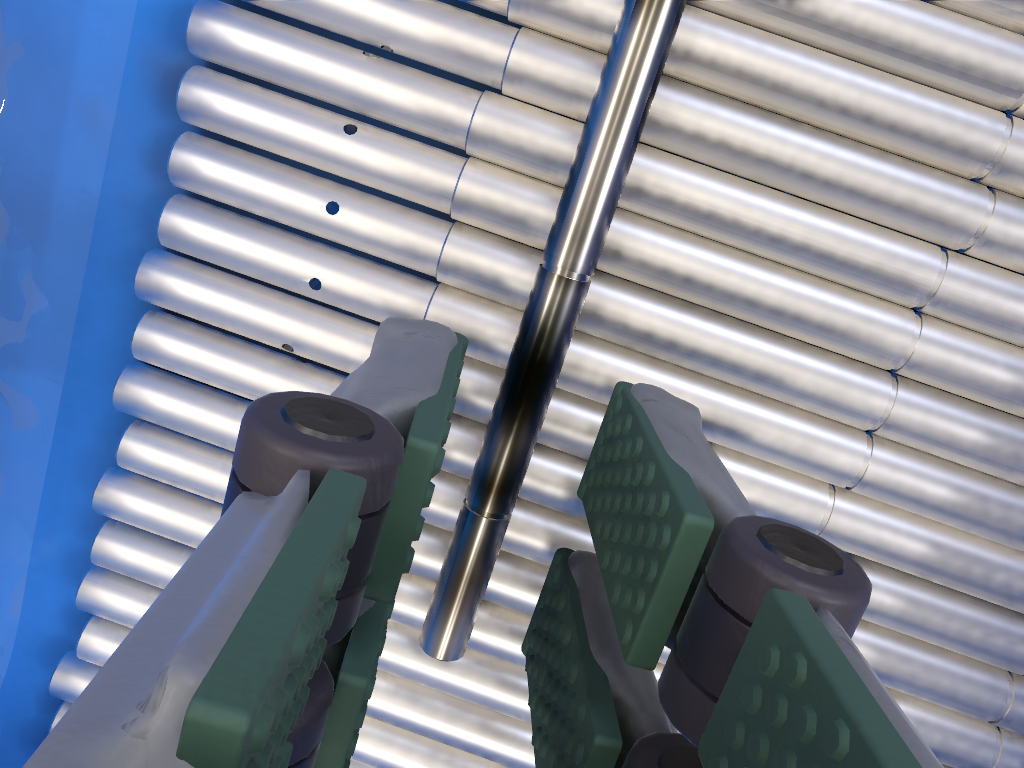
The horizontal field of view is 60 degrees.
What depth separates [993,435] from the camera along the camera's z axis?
0.150 m

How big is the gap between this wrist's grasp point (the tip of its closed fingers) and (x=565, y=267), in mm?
46

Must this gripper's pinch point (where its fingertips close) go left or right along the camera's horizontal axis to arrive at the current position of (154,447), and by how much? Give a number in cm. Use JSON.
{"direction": "left", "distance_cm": 6.6}

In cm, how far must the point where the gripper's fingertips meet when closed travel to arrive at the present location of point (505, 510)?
2.8

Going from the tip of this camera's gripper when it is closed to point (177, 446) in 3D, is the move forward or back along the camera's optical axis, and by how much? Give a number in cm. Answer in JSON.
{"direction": "forward", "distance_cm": 4.3}

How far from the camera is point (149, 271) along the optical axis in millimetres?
159

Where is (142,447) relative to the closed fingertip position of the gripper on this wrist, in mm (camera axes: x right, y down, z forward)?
(-68, -12, 42)

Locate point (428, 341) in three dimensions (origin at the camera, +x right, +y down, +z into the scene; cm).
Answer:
(-1.1, -0.6, 12.2)

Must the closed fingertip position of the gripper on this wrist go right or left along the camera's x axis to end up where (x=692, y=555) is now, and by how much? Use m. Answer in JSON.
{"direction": "right", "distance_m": 0.022}

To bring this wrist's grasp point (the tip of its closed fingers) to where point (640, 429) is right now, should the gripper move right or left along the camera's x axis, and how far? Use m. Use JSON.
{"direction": "right", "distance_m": 0.019}

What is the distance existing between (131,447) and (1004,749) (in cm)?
17.3

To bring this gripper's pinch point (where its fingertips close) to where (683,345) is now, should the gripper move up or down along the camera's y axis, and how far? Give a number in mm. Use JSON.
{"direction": "up", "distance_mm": 31}

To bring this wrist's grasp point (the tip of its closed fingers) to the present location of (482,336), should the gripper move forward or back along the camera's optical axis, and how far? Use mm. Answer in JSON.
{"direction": "forward", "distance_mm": 28}

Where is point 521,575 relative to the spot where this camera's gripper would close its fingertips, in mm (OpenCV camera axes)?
(4, 12, 40)

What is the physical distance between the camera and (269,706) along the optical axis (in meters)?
0.052

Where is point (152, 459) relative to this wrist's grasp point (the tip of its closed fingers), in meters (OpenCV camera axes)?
(-0.066, -0.010, 0.042)

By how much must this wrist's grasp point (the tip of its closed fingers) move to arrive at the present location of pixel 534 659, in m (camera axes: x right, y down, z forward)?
(0.006, 0.020, 0.015)

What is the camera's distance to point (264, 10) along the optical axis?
0.155 m

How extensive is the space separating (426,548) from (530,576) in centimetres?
2.0
